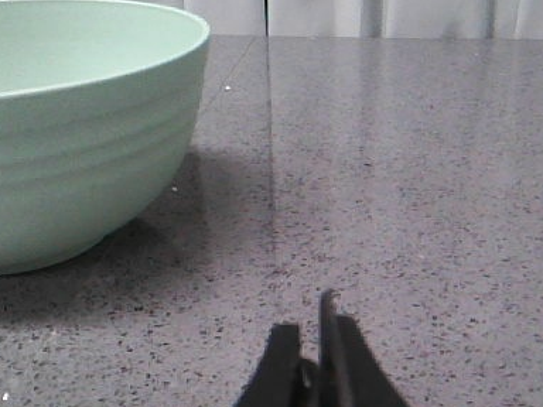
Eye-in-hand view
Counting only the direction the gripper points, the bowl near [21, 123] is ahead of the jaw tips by 12.6 cm.
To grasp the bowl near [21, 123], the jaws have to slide left.
